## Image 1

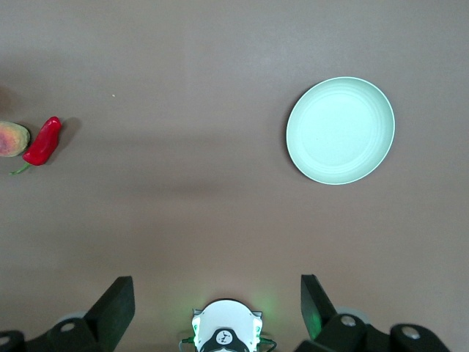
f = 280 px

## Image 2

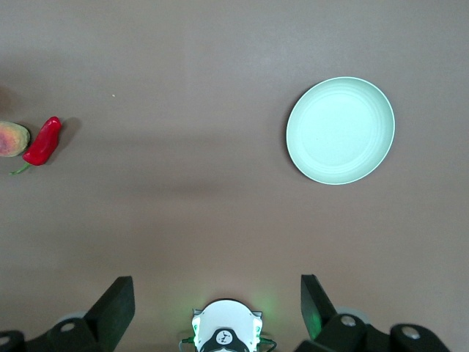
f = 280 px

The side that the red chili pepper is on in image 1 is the left.
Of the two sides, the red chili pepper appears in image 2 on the left.
